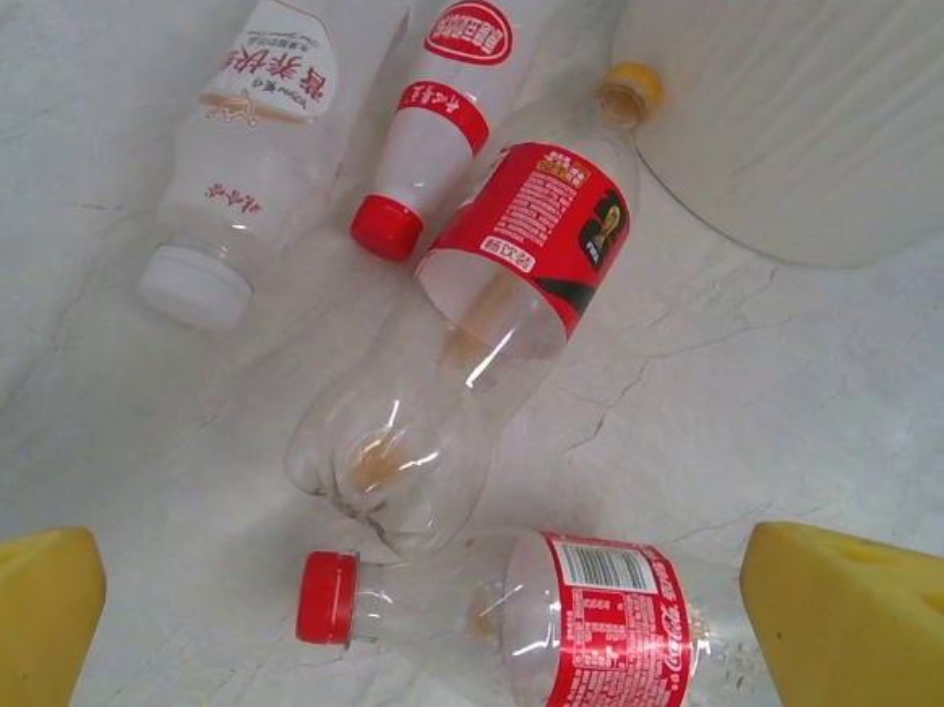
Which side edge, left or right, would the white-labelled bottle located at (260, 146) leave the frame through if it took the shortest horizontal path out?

left

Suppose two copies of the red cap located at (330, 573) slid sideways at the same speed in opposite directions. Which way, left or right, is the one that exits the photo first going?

left

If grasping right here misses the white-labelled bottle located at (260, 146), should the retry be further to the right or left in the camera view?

left

